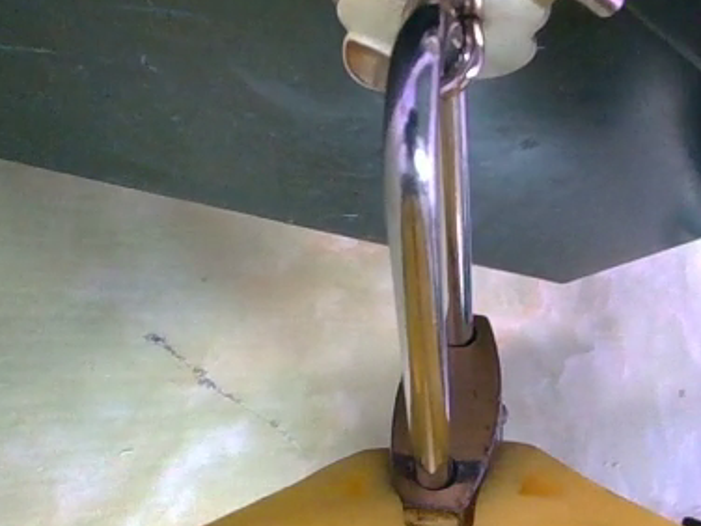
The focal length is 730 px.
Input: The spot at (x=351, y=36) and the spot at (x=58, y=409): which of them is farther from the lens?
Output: the spot at (x=58, y=409)
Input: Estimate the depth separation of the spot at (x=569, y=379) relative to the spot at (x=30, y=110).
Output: 12.1 cm
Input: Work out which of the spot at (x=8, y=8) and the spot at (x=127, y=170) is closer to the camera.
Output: the spot at (x=8, y=8)
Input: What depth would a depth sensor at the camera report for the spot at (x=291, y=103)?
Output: 10.6 cm
